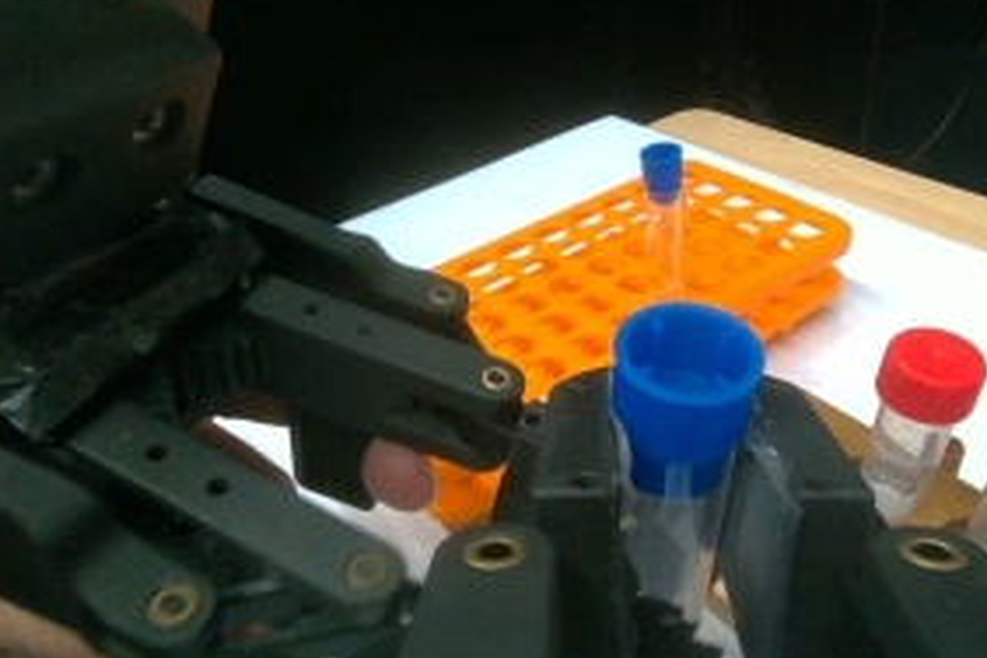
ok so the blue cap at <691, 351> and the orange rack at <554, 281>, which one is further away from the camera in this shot The orange rack is further.
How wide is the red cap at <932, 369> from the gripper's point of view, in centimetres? 2 cm wide.
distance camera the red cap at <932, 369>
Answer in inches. Maybe 6 in.
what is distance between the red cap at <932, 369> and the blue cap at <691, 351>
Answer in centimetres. It comes to 10 cm.
